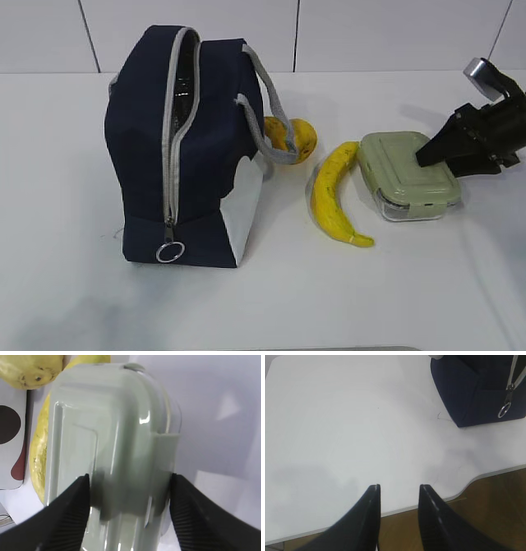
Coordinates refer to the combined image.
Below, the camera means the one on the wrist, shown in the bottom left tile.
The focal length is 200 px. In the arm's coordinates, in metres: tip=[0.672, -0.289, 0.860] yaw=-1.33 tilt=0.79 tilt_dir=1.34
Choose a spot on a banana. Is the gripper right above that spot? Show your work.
Banana: pixel (39, 461)
Spot straight below the gripper: (129, 487)
Offset right in the picture ≈ -0.142 m
Offset up in the picture ≈ -0.001 m
Picture right, in the arm's axes = (cos(yaw), sin(yaw)) = (cos(-1.33), sin(-1.33)) = (0.238, -0.971)
Picture up, in the arm's axes = (-sin(yaw), cos(yaw)) = (0.971, 0.238)
Move = offset right · picture right + offset up · picture up = -0.142 · (0.238, -0.971) + (-0.001) · (0.971, 0.238) = (-0.035, 0.138) m
Goal = tip + move = (0.672, -0.289) + (-0.035, 0.138) = (0.637, -0.151) m
Distance to move = √((-0.035)² + 0.138²) = 0.142 m
Lined up (within 0.02 m)? 0.142 ≥ 0.02, so no
